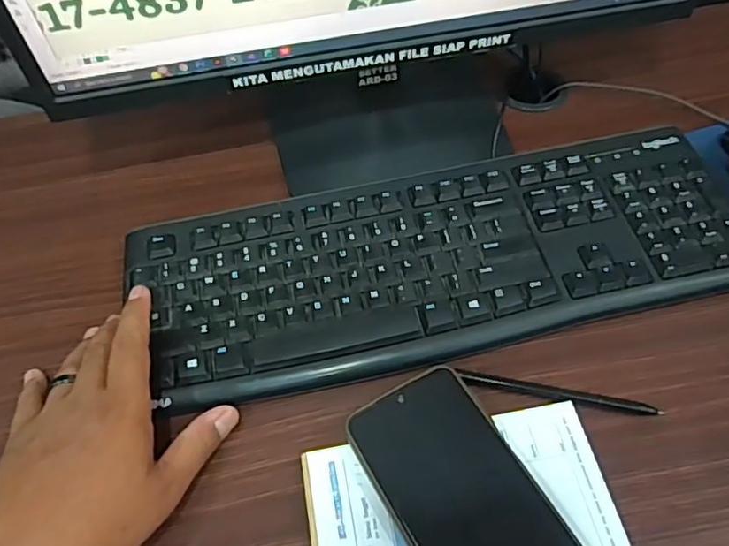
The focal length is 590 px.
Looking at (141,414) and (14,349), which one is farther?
(14,349)

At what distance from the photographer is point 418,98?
0.511 meters

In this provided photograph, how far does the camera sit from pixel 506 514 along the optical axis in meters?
0.320

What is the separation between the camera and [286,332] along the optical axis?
1.277 feet

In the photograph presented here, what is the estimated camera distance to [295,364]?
1.252ft

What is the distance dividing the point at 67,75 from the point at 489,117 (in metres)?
0.318

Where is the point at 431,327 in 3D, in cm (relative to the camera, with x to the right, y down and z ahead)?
(4.4, 3.6, 38.8)

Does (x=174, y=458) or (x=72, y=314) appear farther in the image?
(x=72, y=314)

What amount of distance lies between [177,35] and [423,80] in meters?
0.216

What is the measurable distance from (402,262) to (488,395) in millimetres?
107

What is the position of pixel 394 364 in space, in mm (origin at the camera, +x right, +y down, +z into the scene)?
(19, 59, 386)

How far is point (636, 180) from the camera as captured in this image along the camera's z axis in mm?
444

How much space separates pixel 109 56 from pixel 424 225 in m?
0.247

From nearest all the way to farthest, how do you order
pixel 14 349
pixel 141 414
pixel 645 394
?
pixel 141 414 < pixel 645 394 < pixel 14 349

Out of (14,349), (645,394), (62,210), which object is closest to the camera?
(645,394)

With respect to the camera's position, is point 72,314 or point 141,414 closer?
point 141,414

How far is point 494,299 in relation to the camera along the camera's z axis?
0.394 m

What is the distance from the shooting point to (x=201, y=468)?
0.356m

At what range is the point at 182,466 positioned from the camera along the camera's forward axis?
0.338 m

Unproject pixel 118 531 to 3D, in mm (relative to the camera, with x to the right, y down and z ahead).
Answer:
(-122, 128, 296)

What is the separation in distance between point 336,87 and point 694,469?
394 millimetres

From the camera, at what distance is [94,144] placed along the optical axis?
0.548 meters

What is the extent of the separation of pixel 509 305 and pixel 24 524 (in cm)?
29.6
